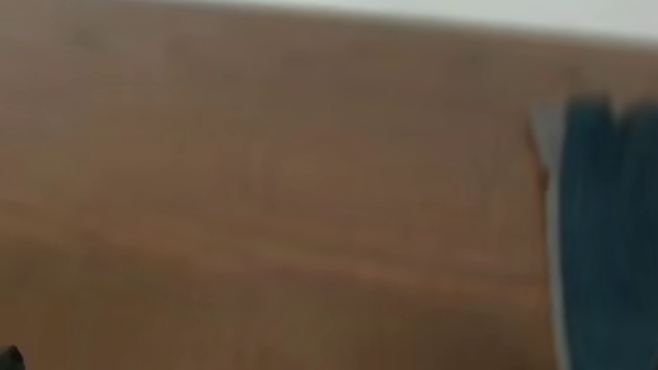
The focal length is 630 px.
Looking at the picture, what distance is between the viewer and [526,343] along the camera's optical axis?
11.63 inches

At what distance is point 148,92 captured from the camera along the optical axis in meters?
0.470

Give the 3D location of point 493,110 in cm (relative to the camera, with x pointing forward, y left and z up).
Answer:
(46.0, -12.0, 5.5)

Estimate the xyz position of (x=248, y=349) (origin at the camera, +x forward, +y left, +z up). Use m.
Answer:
(0.291, 0.037, -0.075)

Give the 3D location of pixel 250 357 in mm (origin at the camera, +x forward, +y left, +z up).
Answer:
(287, 35, -77)

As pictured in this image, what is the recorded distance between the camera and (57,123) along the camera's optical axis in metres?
0.434

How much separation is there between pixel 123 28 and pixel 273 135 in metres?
0.219

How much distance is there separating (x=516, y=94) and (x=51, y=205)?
0.334 metres

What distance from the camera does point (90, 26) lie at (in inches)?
21.95

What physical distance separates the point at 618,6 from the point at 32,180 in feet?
1.576

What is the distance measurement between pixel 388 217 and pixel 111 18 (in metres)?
0.353

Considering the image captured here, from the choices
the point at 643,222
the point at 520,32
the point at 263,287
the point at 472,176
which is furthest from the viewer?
the point at 520,32

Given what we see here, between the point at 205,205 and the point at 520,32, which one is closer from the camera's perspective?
the point at 205,205

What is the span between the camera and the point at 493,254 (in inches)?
13.46

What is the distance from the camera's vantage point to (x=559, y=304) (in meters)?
0.312

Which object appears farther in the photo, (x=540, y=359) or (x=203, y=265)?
(x=203, y=265)

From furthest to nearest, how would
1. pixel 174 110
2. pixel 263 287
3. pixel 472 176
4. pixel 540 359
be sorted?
pixel 174 110 → pixel 472 176 → pixel 263 287 → pixel 540 359

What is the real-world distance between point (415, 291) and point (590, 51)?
0.330 metres

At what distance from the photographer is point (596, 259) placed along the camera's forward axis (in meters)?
0.333

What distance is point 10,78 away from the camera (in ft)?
1.580

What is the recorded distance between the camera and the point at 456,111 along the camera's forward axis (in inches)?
17.97

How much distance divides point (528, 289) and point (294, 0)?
376 millimetres

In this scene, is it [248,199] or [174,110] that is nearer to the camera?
[248,199]
